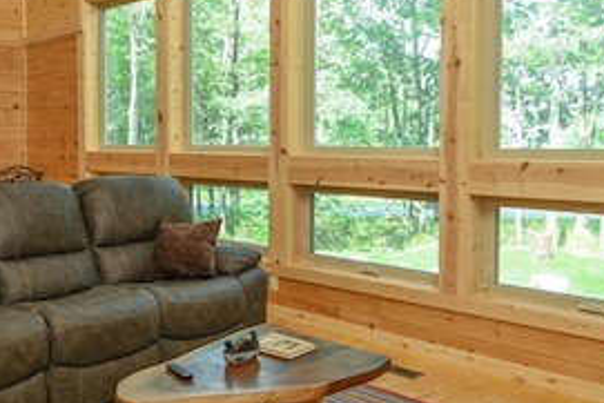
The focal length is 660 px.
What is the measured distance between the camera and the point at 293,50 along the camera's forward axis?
4349mm

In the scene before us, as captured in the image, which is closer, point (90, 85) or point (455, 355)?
point (455, 355)

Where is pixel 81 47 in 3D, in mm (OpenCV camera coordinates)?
(-2087, -1451, 6037)

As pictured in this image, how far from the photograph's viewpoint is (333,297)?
429cm

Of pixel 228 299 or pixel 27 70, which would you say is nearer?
pixel 228 299

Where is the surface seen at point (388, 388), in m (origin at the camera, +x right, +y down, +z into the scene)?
(0.41, 0.91, 3.33)

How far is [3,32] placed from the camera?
21.6 feet

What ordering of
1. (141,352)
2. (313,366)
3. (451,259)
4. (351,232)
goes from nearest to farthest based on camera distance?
1. (313,366)
2. (141,352)
3. (451,259)
4. (351,232)

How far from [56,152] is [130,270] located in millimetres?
3427

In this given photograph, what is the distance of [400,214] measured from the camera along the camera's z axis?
4080 millimetres

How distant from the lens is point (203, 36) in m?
5.13

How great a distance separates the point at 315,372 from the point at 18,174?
5.18m

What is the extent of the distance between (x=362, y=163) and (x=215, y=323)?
1.34 meters

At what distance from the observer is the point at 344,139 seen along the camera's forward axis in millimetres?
4282

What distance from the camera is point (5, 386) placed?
8.51ft

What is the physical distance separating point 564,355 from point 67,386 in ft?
7.60

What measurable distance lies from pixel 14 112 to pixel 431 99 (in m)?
4.77

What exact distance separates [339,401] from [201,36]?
10.4 feet

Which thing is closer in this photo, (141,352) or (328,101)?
(141,352)

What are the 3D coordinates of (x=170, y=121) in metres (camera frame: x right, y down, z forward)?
(-1.07, -0.65, 5.23)

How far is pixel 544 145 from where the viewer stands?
11.4ft

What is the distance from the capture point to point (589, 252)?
134 inches

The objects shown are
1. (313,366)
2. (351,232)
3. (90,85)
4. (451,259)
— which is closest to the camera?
(313,366)
